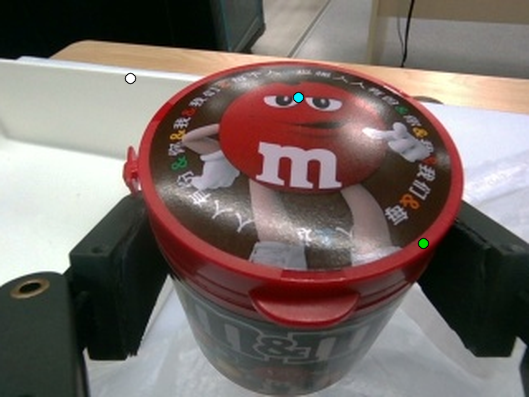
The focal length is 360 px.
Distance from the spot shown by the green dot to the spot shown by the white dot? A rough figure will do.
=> 27 centimetres
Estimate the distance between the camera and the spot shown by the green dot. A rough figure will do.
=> 6 centimetres
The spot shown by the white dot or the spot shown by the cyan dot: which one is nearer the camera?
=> the spot shown by the cyan dot
